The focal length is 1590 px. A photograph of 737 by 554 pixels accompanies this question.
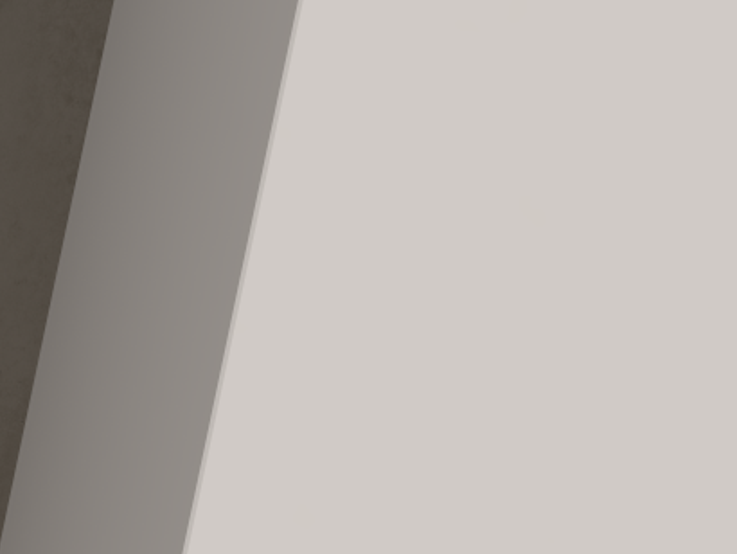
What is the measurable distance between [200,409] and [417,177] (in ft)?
0.41

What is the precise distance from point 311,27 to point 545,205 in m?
0.12

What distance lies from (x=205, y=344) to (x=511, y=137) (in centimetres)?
15

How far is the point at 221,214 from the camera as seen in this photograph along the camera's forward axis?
0.66 meters

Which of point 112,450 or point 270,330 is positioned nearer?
point 270,330

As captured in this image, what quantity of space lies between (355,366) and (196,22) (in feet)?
0.87

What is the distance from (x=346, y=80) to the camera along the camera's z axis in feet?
2.00

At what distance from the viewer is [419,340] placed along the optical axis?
0.62 meters

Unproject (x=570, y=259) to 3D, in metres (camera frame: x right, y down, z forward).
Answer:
(0.08, -0.01, 0.64)

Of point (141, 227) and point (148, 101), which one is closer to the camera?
point (141, 227)

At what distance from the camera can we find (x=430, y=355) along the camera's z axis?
0.62 metres

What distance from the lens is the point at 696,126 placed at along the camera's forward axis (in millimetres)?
652

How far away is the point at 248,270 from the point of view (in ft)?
1.97

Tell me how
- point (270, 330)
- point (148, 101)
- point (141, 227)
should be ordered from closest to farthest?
1. point (270, 330)
2. point (141, 227)
3. point (148, 101)

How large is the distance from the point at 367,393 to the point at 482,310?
57mm

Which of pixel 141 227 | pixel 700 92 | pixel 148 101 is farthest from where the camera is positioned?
pixel 148 101

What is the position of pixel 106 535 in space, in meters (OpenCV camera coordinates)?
(-0.12, 0.12, 0.76)

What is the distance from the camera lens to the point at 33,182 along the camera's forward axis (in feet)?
11.5

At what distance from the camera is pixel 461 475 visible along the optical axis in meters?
0.63

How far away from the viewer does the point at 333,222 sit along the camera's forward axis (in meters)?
0.61

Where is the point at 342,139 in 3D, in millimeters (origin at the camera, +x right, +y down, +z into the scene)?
(-10, -52, 609)

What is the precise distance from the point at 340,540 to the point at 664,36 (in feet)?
0.79

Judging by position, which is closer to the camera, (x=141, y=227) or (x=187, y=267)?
(x=187, y=267)
